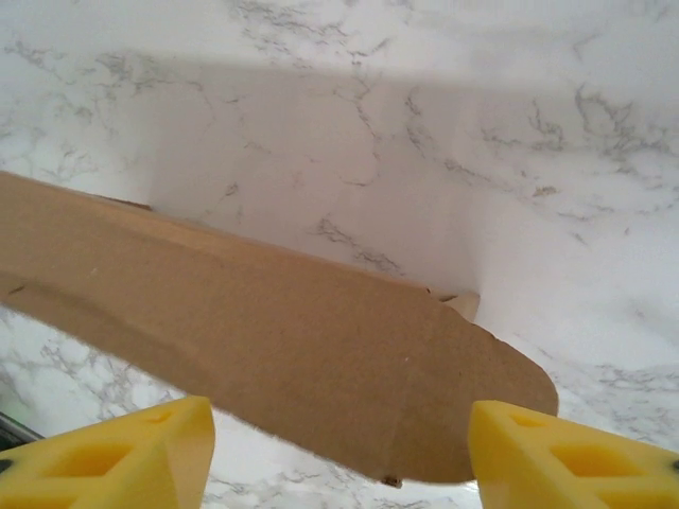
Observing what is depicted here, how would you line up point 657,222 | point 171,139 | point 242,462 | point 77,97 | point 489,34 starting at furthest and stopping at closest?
point 77,97 > point 171,139 > point 242,462 > point 489,34 > point 657,222

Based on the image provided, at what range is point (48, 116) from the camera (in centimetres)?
41.4

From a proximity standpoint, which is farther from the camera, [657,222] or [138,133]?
[138,133]

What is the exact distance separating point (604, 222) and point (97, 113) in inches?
16.71

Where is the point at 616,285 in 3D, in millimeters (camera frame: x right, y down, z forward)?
(158, 16, 236)

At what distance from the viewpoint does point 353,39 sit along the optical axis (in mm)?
296

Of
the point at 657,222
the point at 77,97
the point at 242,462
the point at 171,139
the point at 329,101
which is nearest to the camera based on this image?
the point at 657,222

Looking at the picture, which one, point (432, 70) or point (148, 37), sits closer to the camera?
point (432, 70)

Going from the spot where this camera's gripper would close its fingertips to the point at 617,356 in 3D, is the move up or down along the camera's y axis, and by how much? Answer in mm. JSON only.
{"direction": "down", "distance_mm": 20}

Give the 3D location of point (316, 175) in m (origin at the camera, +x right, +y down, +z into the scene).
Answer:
(-0.016, -0.060, 0.305)

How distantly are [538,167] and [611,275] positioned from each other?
75mm

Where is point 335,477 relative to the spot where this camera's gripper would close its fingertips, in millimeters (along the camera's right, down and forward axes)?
(-3, 120, 202)

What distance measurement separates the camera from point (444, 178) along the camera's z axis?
0.27 metres

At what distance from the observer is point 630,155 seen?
23.4cm

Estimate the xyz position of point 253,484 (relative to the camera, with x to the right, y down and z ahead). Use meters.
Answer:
(-0.066, 0.174, 0.320)

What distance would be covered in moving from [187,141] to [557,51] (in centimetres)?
27.9

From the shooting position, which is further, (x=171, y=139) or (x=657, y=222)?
(x=171, y=139)

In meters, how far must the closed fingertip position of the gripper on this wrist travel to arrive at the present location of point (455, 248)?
0.20

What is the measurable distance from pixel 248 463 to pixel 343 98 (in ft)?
0.93

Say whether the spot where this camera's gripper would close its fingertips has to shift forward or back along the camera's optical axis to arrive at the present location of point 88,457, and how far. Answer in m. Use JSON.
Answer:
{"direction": "back", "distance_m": 0.022}

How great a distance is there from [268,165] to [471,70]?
0.16 m

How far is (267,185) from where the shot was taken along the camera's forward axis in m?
0.32

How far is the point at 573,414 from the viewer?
0.795 feet

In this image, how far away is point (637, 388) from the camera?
23.1 cm

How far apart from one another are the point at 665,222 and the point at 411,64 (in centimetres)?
18.0

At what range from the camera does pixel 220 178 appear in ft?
1.10

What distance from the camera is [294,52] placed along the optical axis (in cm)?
31.3
